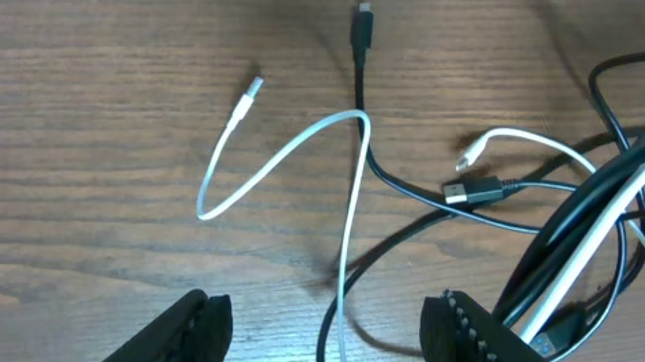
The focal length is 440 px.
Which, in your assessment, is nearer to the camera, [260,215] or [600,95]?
[260,215]

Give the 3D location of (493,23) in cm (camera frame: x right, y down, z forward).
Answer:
(11.2, -10.3, 28.1)

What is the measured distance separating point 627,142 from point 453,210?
0.433 feet

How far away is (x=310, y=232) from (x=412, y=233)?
0.206 ft

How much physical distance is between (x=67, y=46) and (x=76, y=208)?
0.09m

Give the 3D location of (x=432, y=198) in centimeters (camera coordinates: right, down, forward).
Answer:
(6.9, 1.0, 27.6)

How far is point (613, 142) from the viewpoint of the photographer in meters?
0.29

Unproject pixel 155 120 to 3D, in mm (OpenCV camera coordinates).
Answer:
(-96, -35, 256)

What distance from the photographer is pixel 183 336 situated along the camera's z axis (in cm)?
8.0

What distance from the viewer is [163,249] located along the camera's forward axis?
25.7 centimetres

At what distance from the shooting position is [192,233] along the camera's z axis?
0.26m

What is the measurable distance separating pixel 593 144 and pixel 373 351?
19.8 centimetres

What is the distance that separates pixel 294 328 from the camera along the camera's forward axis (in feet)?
0.87

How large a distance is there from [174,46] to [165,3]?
0.087 feet

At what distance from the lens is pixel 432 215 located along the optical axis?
27.6 centimetres

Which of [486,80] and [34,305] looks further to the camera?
[486,80]

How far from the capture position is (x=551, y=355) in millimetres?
286

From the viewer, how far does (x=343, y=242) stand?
10.57 inches

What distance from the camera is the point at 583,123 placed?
289 mm

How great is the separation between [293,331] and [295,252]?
0.153 ft
